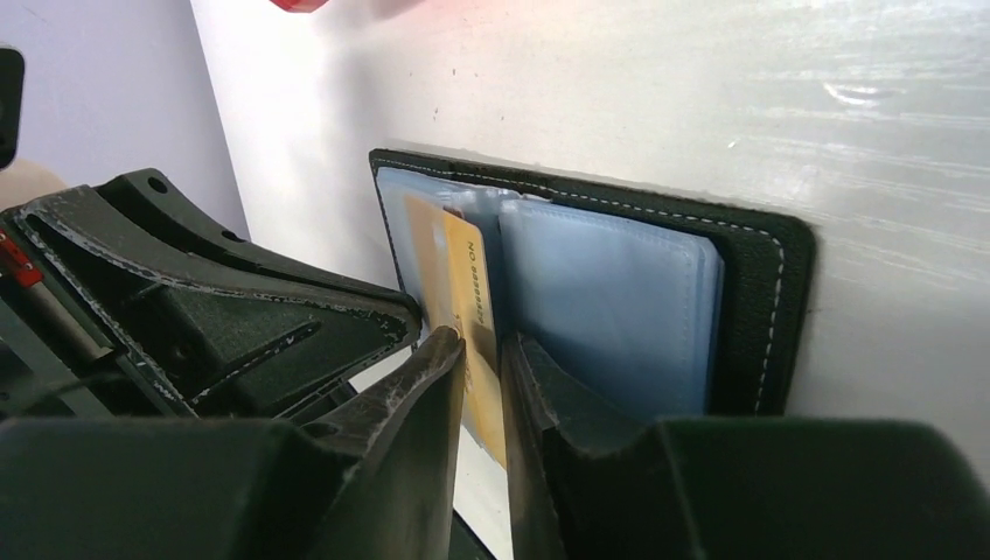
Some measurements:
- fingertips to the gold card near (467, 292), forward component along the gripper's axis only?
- The gold card near (467, 292) is 1.0 centimeters ahead.
